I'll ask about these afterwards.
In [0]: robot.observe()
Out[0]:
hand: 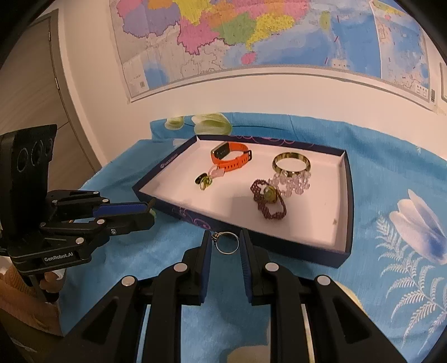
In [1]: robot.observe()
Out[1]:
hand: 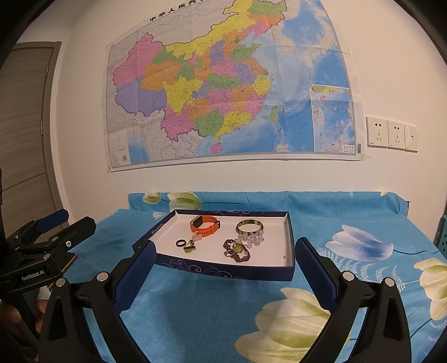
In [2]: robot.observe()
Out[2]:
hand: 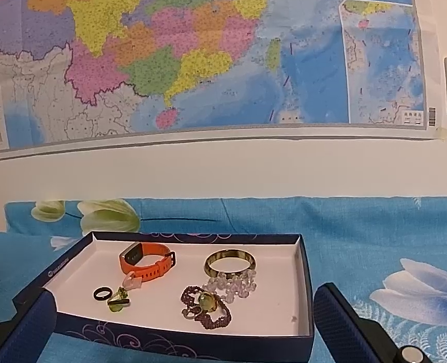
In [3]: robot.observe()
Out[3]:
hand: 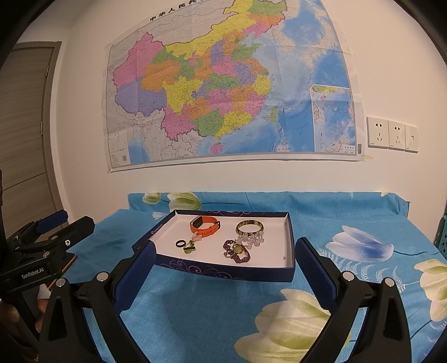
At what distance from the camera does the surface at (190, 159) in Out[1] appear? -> 51.6 cm
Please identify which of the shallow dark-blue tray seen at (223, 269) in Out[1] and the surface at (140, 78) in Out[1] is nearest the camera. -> the shallow dark-blue tray seen at (223, 269) in Out[1]
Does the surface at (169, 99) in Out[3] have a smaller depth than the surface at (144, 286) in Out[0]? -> nope
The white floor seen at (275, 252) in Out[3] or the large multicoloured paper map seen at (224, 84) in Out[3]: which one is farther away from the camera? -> the large multicoloured paper map
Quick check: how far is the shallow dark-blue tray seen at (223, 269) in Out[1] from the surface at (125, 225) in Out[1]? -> 34.8 cm
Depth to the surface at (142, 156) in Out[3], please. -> 56.3 cm
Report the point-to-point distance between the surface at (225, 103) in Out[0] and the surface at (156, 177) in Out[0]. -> 25.0 cm
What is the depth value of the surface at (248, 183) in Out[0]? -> 24.6 cm
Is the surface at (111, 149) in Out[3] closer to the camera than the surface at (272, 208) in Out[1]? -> nope
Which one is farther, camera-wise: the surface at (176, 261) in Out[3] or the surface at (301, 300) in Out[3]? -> the surface at (176, 261) in Out[3]
